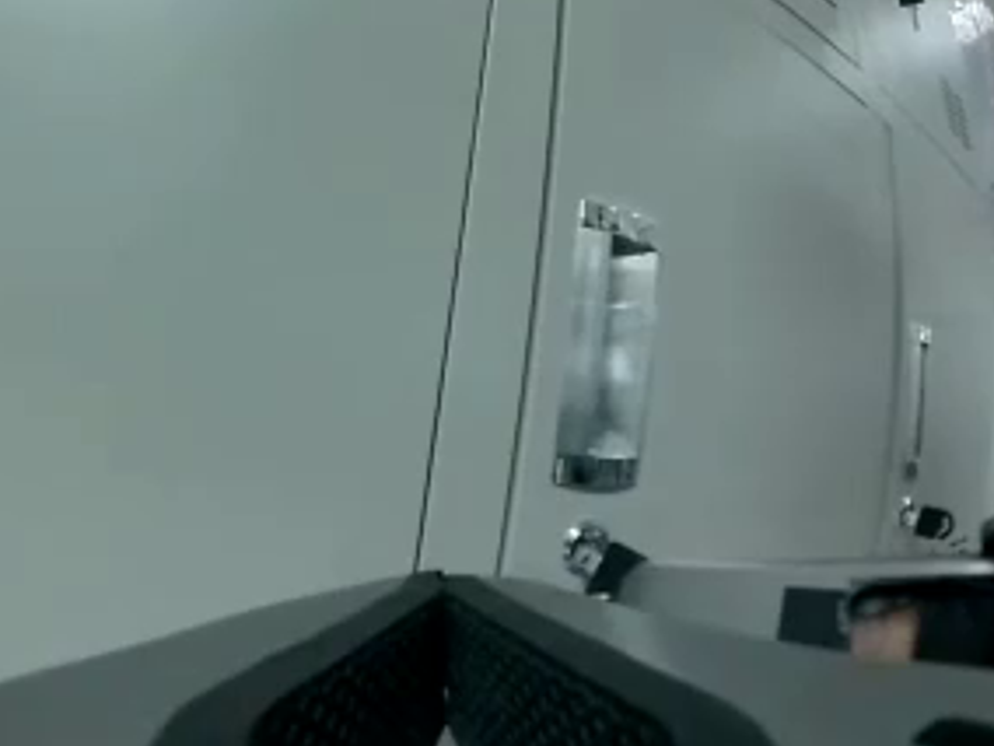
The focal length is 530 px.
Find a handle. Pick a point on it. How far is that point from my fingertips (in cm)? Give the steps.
Where the fingertips would meet: pixel (476, 553), depth ≈ 11.0 cm
Handle: pixel (621, 264), depth ≈ 20.2 cm
Forward = object depth - fingertip depth = 20.2 - 11.0 = 9.2 cm
Right of the fingertips ≈ 6.3 cm
Down from the fingertips ≈ -7.2 cm
Total distance = sqrt(forward^2 + right^2 + down^2) = sqrt(9.2^2 + 6.3^2 + (-7.2)^2) = 13.3 cm
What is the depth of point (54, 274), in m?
0.130
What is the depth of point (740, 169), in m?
0.236
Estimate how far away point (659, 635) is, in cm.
7.7
